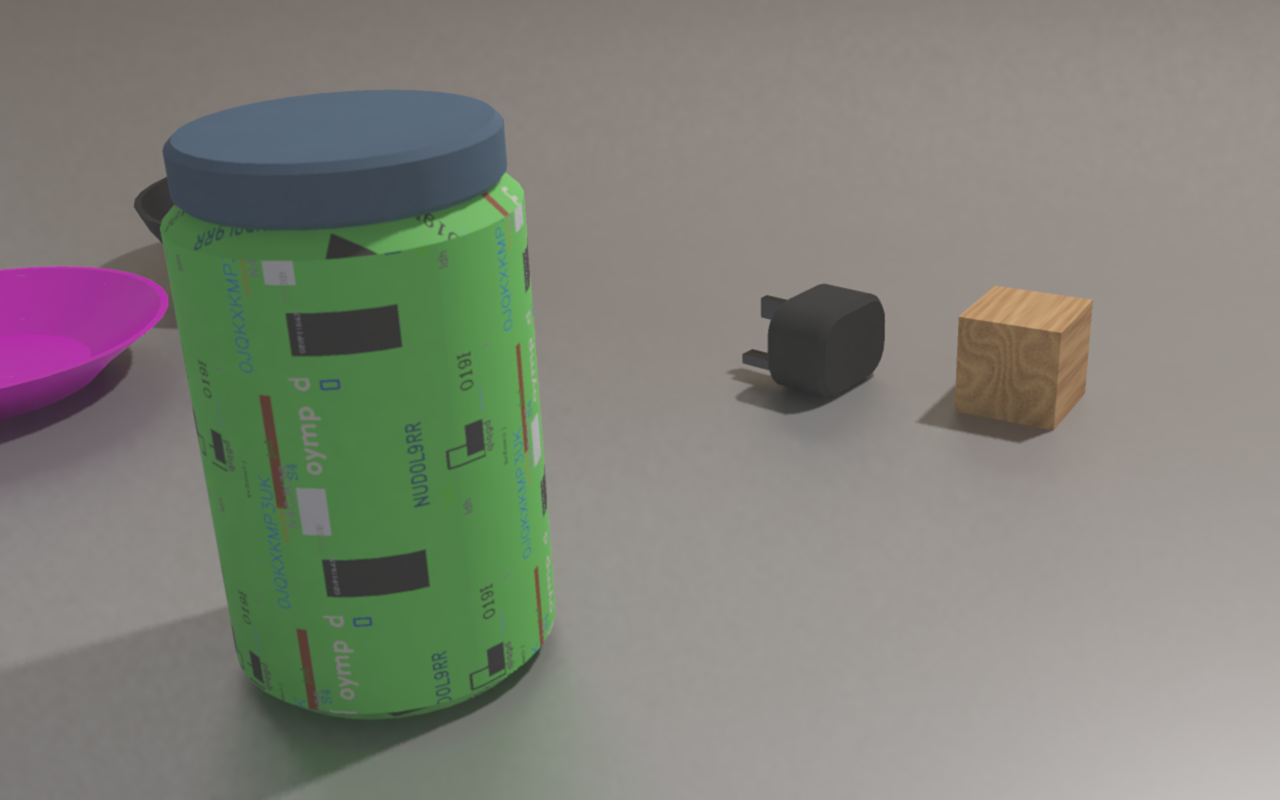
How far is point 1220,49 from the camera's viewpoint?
3.643 feet

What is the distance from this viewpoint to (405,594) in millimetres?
351

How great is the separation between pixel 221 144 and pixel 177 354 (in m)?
0.300

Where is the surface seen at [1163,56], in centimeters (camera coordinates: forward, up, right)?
(109.5, 25.6, 39.0)

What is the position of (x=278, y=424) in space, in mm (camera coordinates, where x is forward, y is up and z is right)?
(334, -6, -82)

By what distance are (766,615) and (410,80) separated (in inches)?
32.14

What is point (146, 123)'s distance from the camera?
1032mm

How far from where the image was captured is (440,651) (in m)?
0.361

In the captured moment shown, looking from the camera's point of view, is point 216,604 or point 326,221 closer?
point 326,221

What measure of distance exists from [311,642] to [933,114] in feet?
2.295

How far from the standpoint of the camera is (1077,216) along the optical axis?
0.737 metres

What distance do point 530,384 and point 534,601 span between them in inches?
2.29

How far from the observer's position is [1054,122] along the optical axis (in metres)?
0.921

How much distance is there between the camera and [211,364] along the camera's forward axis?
13.28 inches

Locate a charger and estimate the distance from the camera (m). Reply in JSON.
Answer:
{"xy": [821, 339], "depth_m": 0.526}

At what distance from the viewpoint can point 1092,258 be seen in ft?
2.219

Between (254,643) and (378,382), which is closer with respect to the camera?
(378,382)

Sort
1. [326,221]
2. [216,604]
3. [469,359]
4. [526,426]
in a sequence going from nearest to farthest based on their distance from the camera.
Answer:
[326,221]
[469,359]
[526,426]
[216,604]
